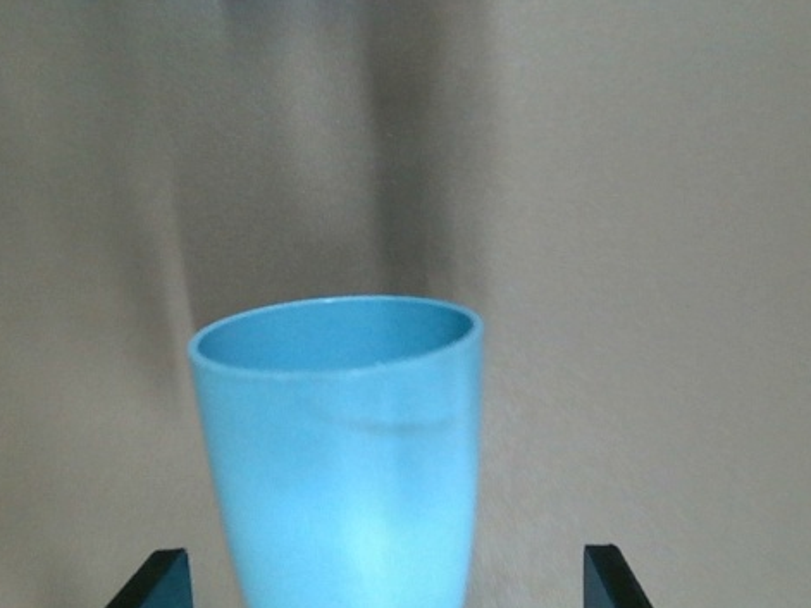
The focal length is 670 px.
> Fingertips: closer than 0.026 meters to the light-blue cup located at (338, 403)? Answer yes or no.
no
